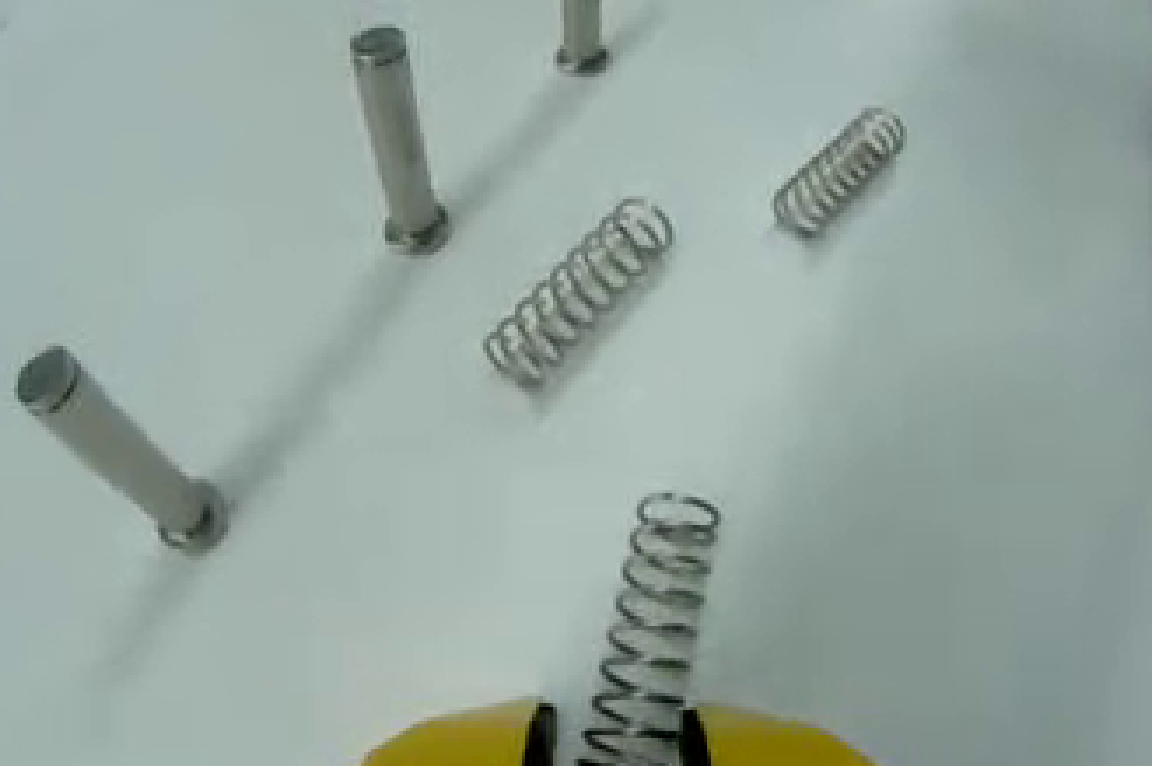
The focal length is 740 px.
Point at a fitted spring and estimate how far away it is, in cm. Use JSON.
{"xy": [642, 694], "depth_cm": 12.9}
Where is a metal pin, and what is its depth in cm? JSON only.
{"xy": [57, 393], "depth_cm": 9.1}
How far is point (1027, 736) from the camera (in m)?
0.121
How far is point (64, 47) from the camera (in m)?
0.258
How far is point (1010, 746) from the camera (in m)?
0.120
